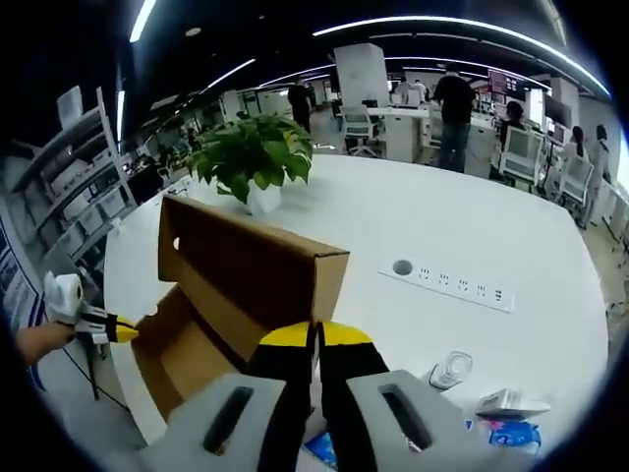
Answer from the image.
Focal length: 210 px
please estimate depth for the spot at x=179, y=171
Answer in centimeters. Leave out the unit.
459

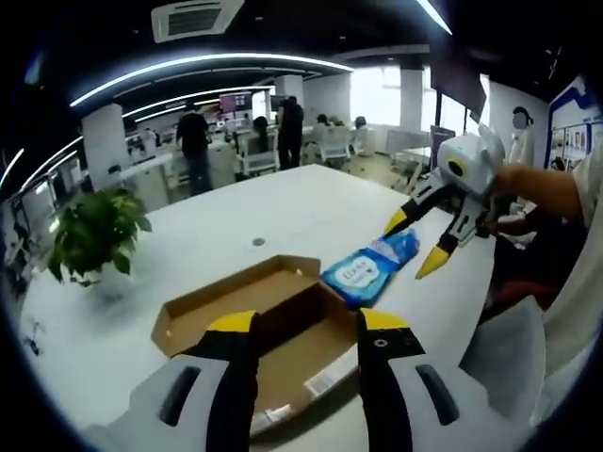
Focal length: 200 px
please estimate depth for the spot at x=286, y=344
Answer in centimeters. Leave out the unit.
31

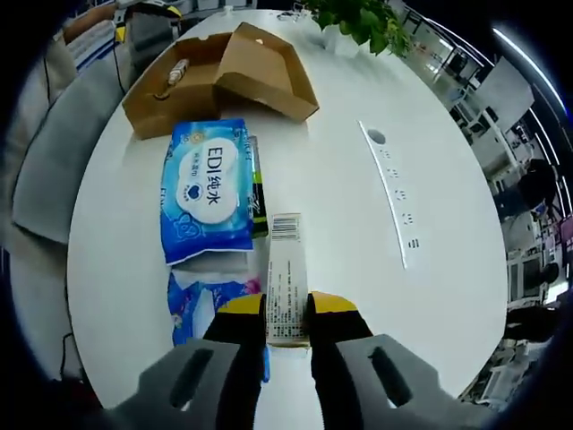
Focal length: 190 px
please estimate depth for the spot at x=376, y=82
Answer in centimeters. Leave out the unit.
43

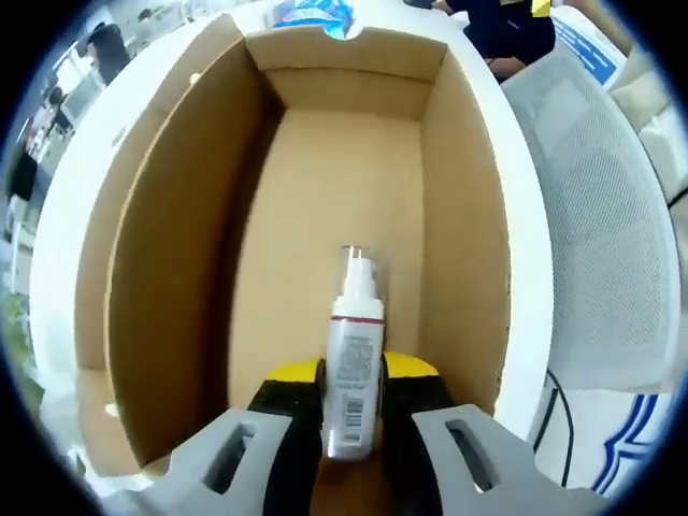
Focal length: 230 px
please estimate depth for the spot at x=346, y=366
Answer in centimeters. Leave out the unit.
10

